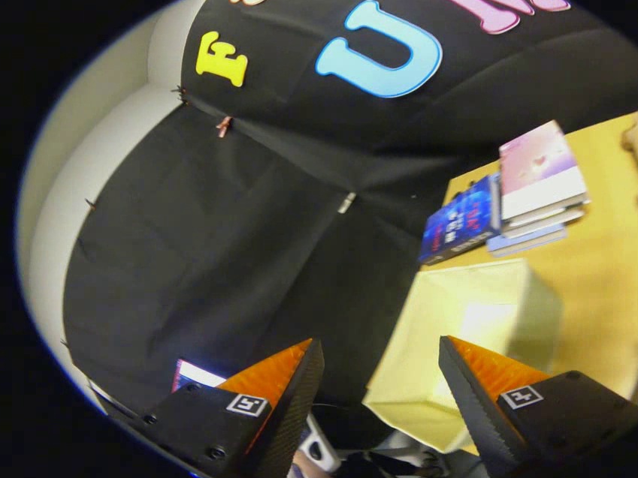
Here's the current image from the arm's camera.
Tell me the distance from the viewpoint to the storage box at (470,330). Round it. Tell me briefly. That's 37cm.
Depth estimate for pixel (479,200), please. Round it. Tell me briefly. Maybe 45cm.
Any idea how far pixel (360,91) is from the storage box at (470,330)? Round it. Tell me briefly. Around 80cm, point to point.
What's the depth to pixel (221,85)? Round it. Tell me briefly. Looks like 89cm.
Which one is less deep in the scene, pixel (319,329) or pixel (360,91)? Tell me briefly. Pixel (360,91) is closer to the camera.
